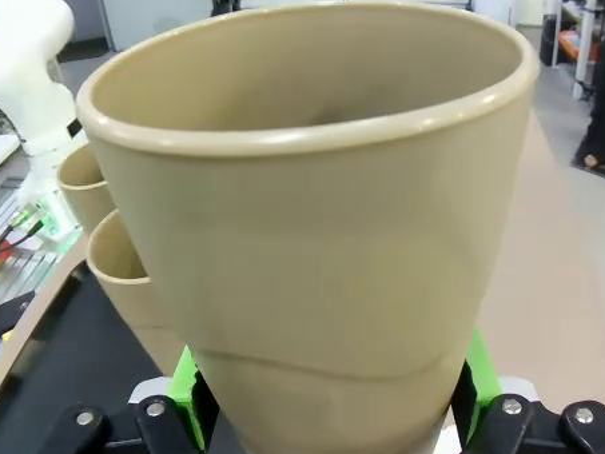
Which is the more faraway one, the surface at column 258, row 414 or the surface at column 27, row 437? Reply in plain English. Of the surface at column 258, row 414 and the surface at column 27, row 437, the camera is farther from the surface at column 27, row 437.
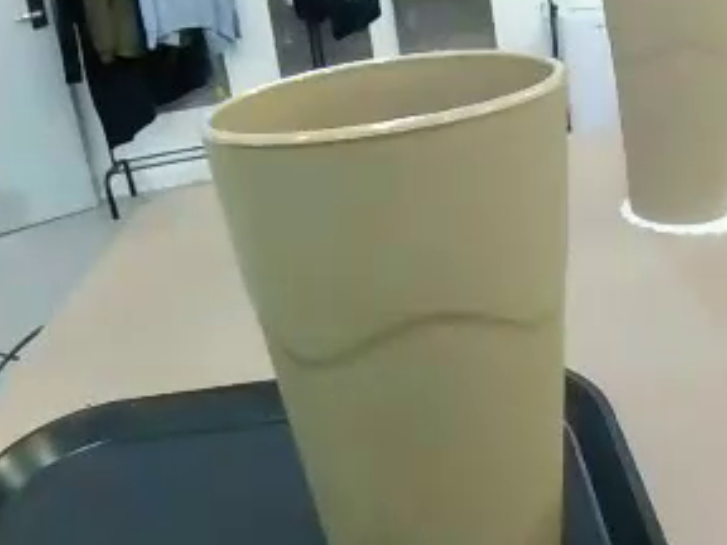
Which is the more faraway one, the surface at column 236, row 210 or the surface at column 13, row 276? Reply in plain English. Of the surface at column 236, row 210 and the surface at column 13, row 276, the camera is farther from the surface at column 13, row 276.
